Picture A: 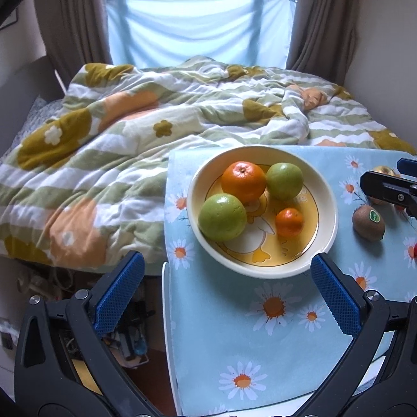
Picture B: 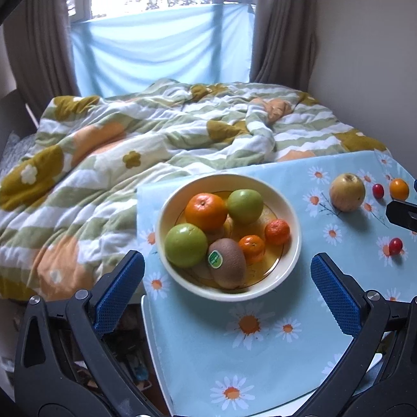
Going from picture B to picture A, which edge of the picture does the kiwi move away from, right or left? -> left
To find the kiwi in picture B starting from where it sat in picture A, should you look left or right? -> left
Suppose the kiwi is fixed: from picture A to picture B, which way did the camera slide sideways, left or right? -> right
